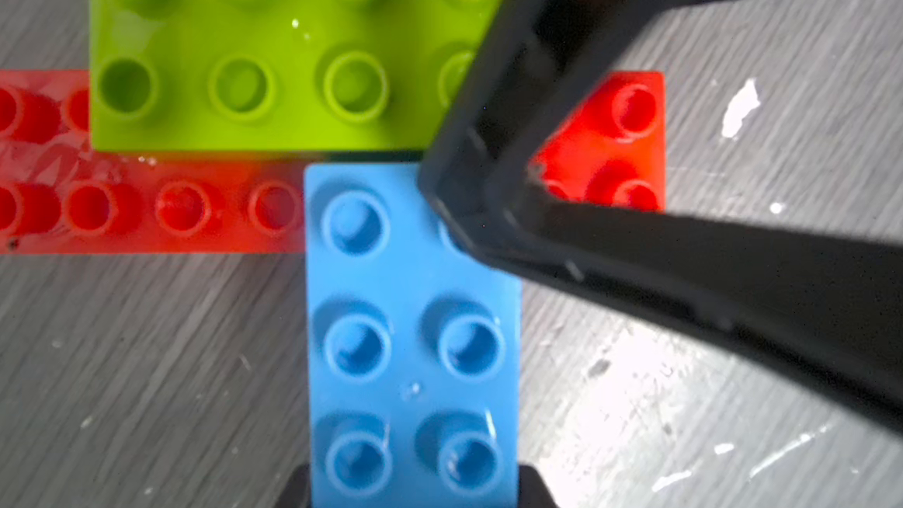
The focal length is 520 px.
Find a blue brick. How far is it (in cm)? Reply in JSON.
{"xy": [415, 313], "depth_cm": 7.8}
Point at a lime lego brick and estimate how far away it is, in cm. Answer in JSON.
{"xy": [279, 38], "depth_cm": 7.5}
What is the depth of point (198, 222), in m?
0.088
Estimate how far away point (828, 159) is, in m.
0.117
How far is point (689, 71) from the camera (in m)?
0.117
